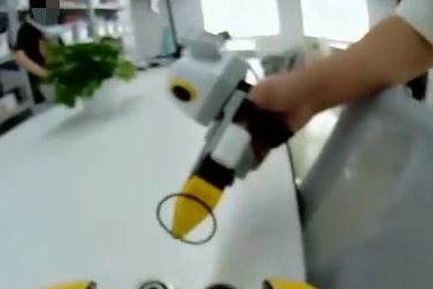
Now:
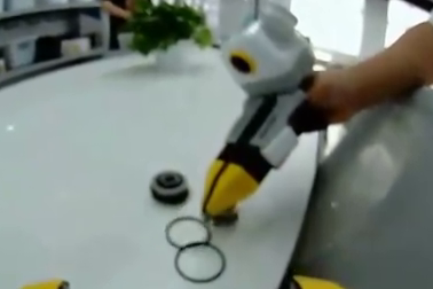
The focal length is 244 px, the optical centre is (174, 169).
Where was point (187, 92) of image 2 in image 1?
[127, 140]
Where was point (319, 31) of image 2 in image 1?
[235, 22]
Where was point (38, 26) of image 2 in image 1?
out of view
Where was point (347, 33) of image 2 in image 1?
[262, 15]
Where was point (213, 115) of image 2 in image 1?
[164, 166]
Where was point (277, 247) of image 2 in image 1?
out of view
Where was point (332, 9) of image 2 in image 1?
out of view
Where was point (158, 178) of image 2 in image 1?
out of view
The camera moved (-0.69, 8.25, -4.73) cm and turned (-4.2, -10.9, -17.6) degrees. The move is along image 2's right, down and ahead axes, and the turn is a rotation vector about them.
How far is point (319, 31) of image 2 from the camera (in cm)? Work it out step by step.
Same point in image 1: (235, 22)
Lens distortion: too large to triangulate
Depth by eye: about 360.3 cm
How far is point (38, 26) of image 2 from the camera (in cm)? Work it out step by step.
Same point in image 1: out of view, so can't triangulate
Depth by eye: about 202.3 cm
